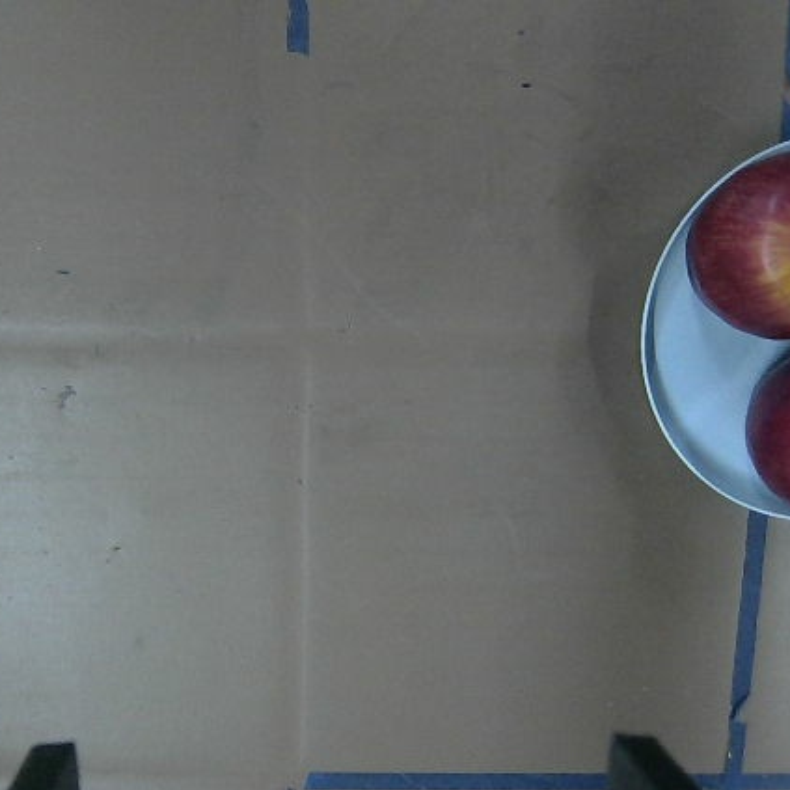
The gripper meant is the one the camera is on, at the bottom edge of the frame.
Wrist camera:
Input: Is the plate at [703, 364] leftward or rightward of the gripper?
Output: right
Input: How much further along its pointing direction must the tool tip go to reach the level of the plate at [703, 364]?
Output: 26.5cm
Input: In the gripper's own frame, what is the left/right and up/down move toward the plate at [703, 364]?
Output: right by 19.5cm / up by 7.4cm
